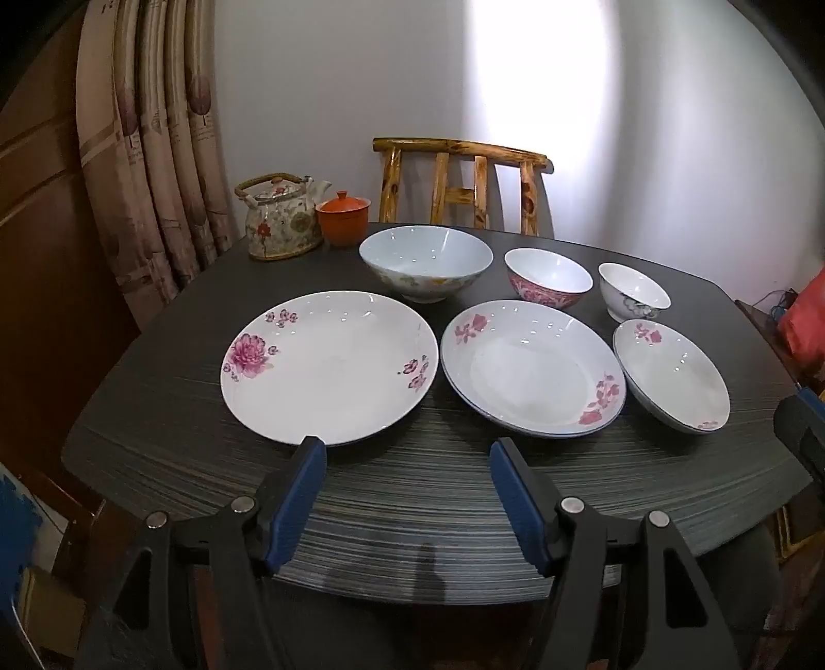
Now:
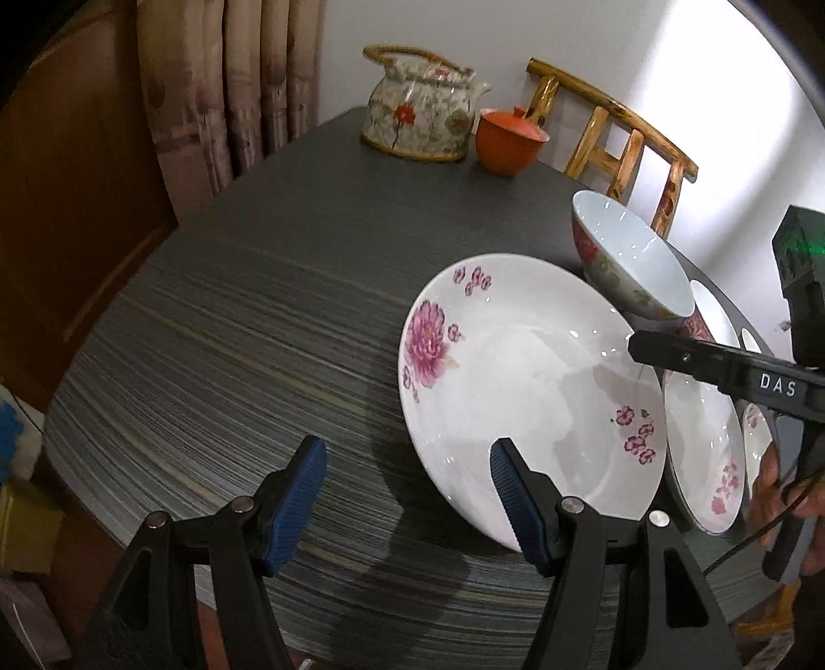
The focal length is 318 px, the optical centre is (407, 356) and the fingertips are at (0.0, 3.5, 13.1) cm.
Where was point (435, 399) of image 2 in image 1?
[256, 384]
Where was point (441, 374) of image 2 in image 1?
[261, 372]
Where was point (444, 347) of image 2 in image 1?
[265, 358]
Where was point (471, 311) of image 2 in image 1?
[285, 335]
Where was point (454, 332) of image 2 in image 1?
[272, 350]
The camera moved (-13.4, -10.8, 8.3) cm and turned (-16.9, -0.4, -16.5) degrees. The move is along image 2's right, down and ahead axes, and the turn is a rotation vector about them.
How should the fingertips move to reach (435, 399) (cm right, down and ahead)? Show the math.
In image 1: (256, 384)
Lens distortion: too large to triangulate
Depth ≈ 15.9 cm
Right of the camera = (x − centre x) × depth ÷ focal length = (435 − 407) × 15.9 ÷ 318 = 1.4 cm
Down from the camera = (y − centre y) × depth ÷ focal length = (399 − 356) × 15.9 ÷ 318 = 2.2 cm
From the fingertips = (right, down, depth) − fingertips = (1.4, 2.2, 15.9) − (0.0, 3.5, 13.1) = (1.4, -1.3, 2.8) cm
Between the fingers? no
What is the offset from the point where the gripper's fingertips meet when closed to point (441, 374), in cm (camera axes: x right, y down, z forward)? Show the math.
In image 1: (261, 372)
Lens distortion: too large to triangulate
Depth ≈ 16.8 cm
Right of the camera = (x − centre x) × depth ÷ focal length = (441 − 407) × 16.8 ÷ 318 = 1.8 cm
Down from the camera = (y − centre y) × depth ÷ focal length = (374 − 356) × 16.8 ÷ 318 = 1.0 cm
From the fingertips = (right, down, depth) − fingertips = (1.8, 1.0, 16.8) − (0.0, 3.5, 13.1) = (1.8, -2.5, 3.7) cm
Between the fingers? no
